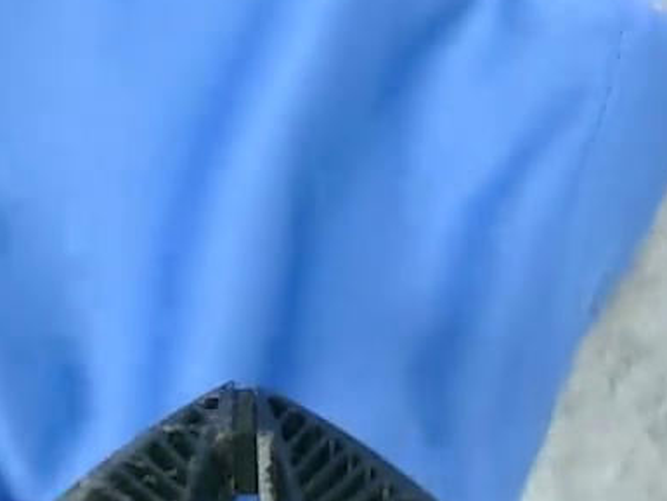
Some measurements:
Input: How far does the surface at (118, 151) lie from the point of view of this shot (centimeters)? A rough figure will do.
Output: 16 centimeters from the camera.
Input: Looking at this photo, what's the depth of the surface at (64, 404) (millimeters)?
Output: Roughly 159 millimeters.
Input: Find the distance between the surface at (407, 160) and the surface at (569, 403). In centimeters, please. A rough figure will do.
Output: They're about 7 centimeters apart.
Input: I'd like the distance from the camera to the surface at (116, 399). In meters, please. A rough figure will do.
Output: About 0.16 meters.
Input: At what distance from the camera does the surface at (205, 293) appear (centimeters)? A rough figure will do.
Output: Approximately 16 centimeters.
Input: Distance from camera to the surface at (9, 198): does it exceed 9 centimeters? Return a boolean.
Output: true
